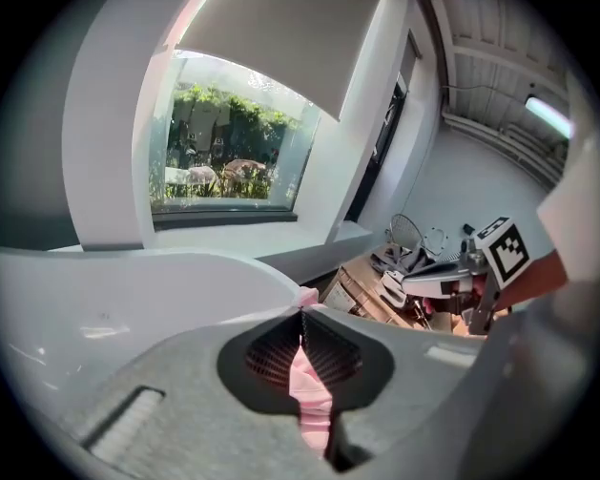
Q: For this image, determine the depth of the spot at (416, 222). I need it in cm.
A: 218.0 centimetres
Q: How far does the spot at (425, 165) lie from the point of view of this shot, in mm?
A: 1651 millimetres
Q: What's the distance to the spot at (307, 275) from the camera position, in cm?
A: 93.5 centimetres
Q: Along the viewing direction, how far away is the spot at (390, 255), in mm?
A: 593 millimetres
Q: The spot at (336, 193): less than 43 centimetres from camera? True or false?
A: False
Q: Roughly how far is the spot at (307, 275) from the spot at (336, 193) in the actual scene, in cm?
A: 54.5 centimetres
